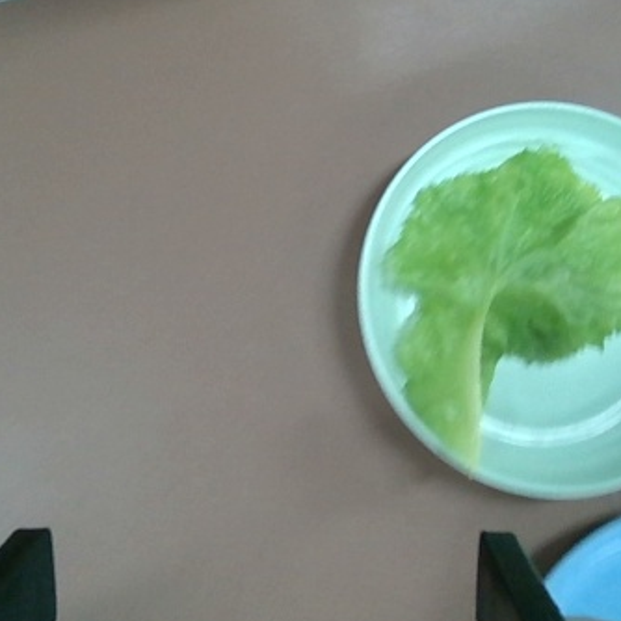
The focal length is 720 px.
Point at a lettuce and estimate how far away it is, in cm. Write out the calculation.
Pixel: (521, 263)
Endpoints: (402, 365), (604, 195)
Span in the image = √((604 - 402)² + (365 - 195)²) = 264 px
Real span ≈ 13.9 cm
Depth = focal length × real span / span in the image = 720 × 13.9 / 264 = 37.9 cm
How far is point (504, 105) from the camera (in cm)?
39.6
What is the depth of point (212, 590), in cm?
35.3
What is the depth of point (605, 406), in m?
0.371
